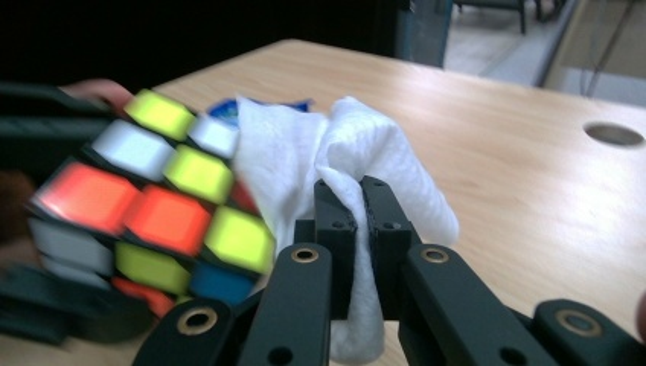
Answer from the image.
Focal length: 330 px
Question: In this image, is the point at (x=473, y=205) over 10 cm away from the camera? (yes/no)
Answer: Yes.

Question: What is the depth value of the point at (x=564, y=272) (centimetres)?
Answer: Around 21.7 cm.

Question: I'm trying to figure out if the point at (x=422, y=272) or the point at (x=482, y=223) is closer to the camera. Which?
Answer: The point at (x=422, y=272).

